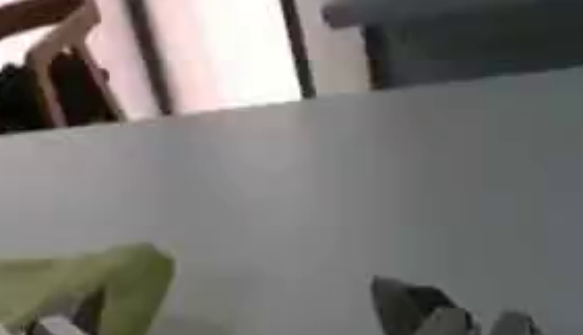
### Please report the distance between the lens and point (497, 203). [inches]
14.2 in

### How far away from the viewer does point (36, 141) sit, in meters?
0.624 m

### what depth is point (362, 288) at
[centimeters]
32.1 cm

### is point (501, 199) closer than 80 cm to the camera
yes

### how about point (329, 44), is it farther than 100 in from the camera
no

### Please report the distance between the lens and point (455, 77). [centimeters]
140.2 cm

